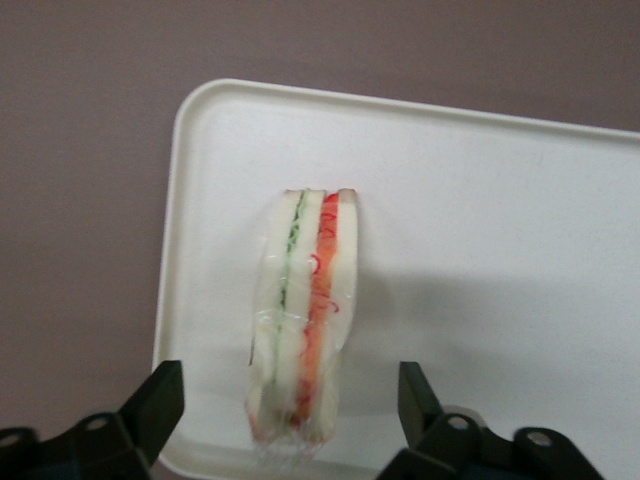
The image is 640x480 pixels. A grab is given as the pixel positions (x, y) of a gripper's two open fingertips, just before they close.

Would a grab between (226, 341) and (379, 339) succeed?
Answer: Yes

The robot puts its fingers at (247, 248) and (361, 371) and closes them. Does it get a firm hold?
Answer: No

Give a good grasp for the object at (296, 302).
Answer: [[222, 312], [390, 308]]

